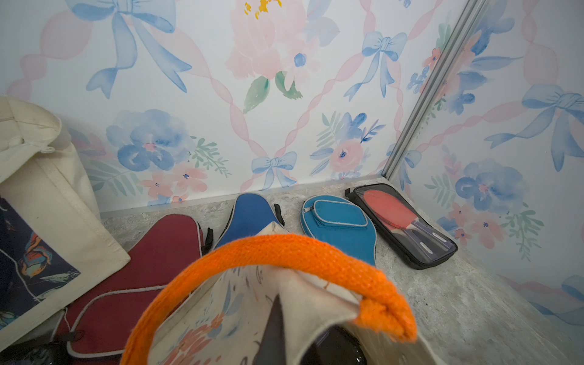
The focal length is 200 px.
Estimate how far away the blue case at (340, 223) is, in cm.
47.9
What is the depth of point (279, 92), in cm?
48.8
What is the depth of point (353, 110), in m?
0.609
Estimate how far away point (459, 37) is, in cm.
57.7
